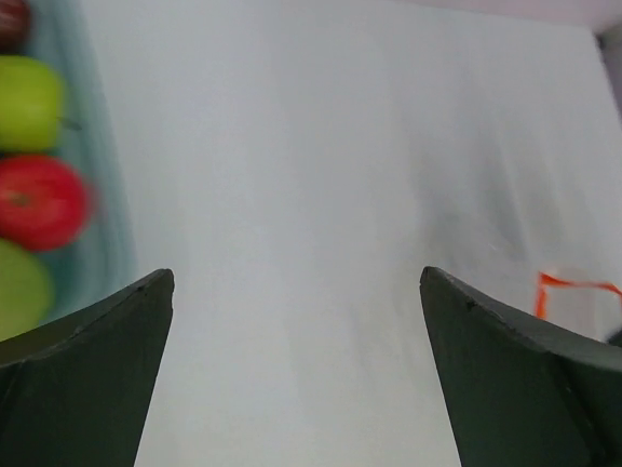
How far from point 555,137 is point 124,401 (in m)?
0.745

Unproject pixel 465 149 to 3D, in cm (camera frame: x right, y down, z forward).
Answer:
(21.3, -11.7, 58.5)

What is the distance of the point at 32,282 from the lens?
281mm

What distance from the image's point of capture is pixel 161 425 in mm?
362

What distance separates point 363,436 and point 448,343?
36.3cm

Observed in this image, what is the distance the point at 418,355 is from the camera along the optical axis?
0.486 meters

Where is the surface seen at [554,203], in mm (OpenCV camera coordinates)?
(367, -46, 641)

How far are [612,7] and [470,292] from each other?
0.853 meters

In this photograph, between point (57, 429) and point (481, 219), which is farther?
point (481, 219)

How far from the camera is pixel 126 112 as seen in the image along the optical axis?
15.75 inches

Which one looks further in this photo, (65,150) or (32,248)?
(65,150)

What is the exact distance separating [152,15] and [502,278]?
20.74 inches

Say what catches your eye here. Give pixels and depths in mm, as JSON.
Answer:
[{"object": "red apple", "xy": [30, 200], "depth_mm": 291}, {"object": "zipper", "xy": [542, 296], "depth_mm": 591}]

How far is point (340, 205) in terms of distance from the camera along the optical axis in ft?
1.578

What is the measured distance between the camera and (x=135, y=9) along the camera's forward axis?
42.3 centimetres

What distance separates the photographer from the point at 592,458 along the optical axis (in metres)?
0.068

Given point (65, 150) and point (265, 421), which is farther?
point (265, 421)

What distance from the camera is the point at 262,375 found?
40.7 cm
